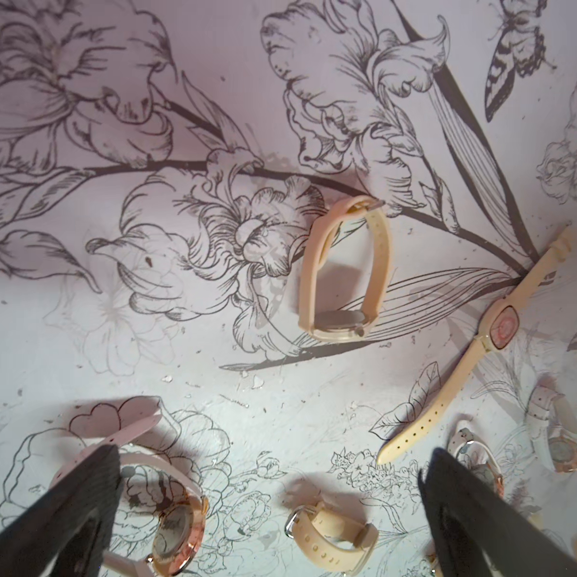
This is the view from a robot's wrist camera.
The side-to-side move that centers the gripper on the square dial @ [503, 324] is 16.8 centimeters right.
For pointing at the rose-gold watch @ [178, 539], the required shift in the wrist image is down.
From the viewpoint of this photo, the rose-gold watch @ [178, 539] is 15.3 centimeters away.
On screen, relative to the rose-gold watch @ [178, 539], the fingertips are higher.
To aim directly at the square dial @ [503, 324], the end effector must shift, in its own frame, down.
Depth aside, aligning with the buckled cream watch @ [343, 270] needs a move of 3.9 centimeters right and 1.1 centimeters up.
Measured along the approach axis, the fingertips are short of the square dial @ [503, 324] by 13.6 centimeters.
